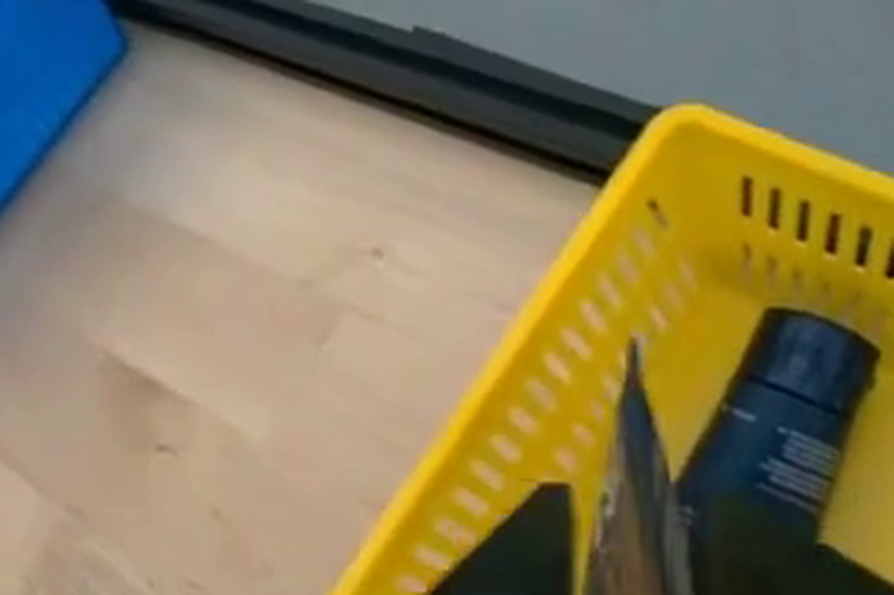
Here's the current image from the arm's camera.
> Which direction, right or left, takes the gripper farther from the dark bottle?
left
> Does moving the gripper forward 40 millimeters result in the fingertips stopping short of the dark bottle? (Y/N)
Y
